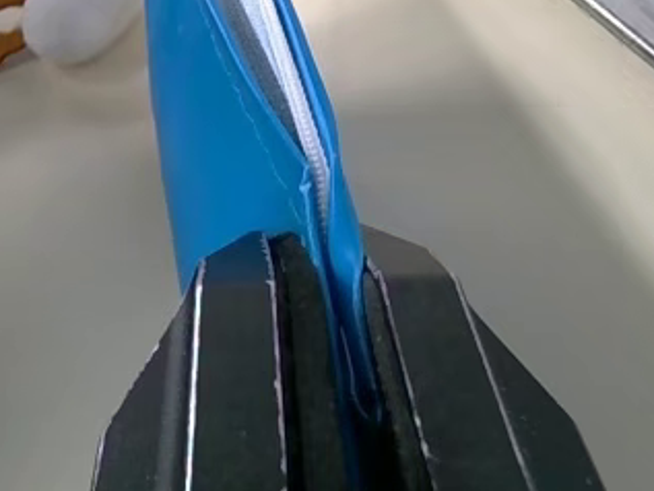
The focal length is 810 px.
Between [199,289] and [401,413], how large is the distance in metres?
0.021

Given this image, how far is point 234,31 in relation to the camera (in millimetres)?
119

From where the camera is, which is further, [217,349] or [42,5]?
[42,5]

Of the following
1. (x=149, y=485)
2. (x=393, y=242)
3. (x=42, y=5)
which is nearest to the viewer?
(x=149, y=485)

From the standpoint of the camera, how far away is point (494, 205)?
194 mm

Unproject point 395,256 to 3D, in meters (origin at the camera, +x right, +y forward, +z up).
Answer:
(0.006, 0.080, -0.001)

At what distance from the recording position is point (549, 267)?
0.179 metres

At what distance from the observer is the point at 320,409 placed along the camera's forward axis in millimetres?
66

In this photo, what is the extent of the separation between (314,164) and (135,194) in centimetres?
14.6

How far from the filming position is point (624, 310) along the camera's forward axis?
169 mm

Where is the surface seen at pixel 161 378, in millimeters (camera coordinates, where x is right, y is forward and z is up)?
(-14, 67, -11)

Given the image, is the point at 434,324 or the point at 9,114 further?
the point at 9,114

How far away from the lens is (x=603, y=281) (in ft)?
0.573

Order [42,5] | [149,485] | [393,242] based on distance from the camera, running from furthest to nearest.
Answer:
[42,5] → [393,242] → [149,485]

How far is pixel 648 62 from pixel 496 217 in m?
0.065

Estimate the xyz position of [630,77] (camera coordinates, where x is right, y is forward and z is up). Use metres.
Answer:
(0.077, 0.216, 0.043)

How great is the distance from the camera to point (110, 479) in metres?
0.062

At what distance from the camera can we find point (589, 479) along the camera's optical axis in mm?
65

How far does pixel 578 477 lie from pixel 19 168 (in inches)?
8.64

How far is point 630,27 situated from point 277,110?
0.143m

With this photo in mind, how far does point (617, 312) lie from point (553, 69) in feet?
0.269

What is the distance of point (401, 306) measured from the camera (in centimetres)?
7.3
